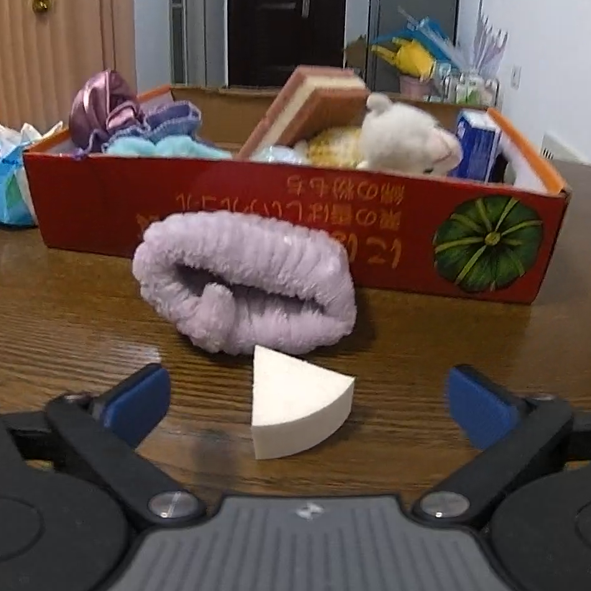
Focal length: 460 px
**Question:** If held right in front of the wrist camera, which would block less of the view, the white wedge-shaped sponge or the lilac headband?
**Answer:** the white wedge-shaped sponge

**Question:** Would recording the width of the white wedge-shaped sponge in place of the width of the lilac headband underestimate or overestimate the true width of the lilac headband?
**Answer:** underestimate

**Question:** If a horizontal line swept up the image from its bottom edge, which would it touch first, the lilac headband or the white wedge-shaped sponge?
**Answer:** the white wedge-shaped sponge

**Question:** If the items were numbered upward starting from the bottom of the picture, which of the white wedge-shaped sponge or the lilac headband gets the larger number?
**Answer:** the lilac headband

